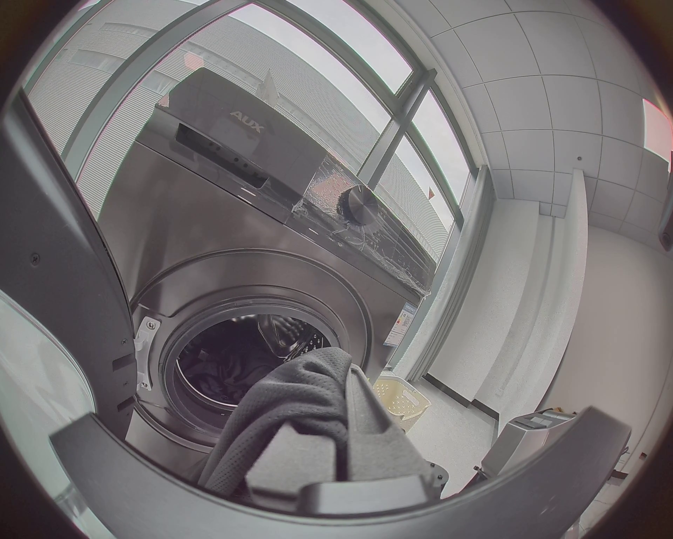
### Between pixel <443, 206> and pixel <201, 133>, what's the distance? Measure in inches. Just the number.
86.5

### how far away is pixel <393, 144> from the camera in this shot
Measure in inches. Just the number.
41.3

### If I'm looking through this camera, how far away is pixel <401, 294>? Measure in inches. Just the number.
14.4

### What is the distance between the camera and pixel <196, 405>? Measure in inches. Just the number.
9.4

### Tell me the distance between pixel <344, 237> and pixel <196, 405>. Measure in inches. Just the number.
16.2

